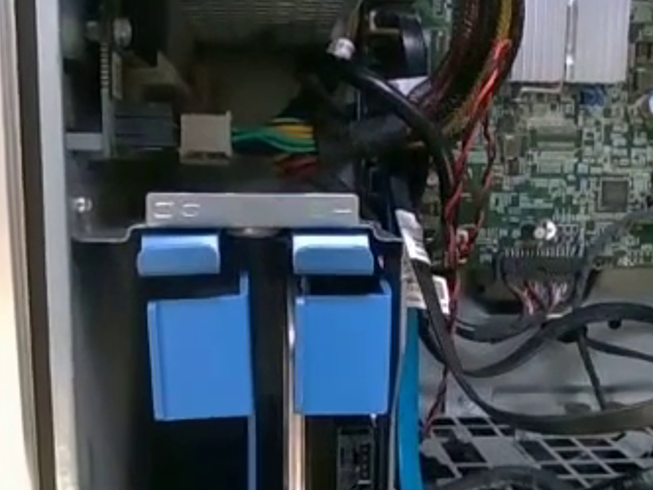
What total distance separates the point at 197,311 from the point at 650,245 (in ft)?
0.710

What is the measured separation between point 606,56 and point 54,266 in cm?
22.8

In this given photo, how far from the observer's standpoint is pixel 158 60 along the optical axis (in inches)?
7.56

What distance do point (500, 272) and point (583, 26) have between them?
0.096 meters

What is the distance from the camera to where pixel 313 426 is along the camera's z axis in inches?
6.86

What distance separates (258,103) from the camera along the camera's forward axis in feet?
0.956

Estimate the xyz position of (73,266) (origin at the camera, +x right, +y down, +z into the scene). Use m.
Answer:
(-0.051, 0.004, 0.155)

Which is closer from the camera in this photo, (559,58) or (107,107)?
(107,107)

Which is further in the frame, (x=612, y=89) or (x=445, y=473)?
(x=612, y=89)

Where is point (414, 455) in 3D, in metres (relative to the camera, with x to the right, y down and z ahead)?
(0.027, 0.064, 0.234)

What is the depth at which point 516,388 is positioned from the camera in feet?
1.073

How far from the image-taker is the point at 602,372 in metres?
0.329

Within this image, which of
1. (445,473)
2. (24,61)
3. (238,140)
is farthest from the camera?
(445,473)

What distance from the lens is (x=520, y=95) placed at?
30.2cm

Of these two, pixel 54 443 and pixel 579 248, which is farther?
pixel 579 248

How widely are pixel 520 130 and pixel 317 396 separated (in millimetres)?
173

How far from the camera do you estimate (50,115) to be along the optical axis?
0.147 meters

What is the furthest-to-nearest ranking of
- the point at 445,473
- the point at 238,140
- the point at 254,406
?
the point at 445,473, the point at 238,140, the point at 254,406

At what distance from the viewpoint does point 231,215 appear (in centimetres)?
16.2

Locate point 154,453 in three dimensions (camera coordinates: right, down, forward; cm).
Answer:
(-6.1, 7.4, 27.1)

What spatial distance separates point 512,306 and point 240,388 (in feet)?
0.559

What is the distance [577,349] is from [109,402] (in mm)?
206

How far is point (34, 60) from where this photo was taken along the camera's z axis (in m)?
0.146
